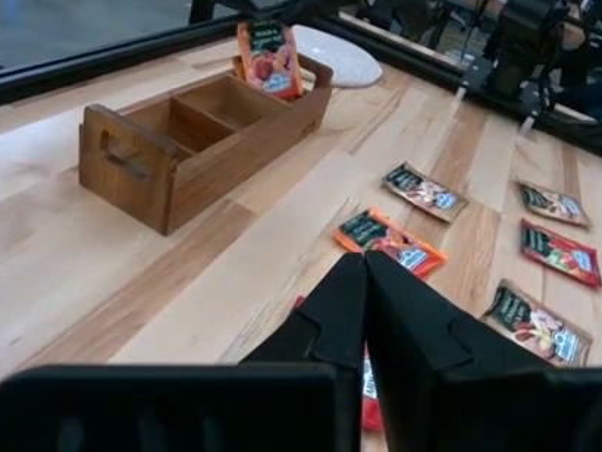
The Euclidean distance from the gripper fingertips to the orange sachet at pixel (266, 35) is 37.2cm.
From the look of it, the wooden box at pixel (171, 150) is 28.3cm from the camera.
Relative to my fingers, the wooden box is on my left.
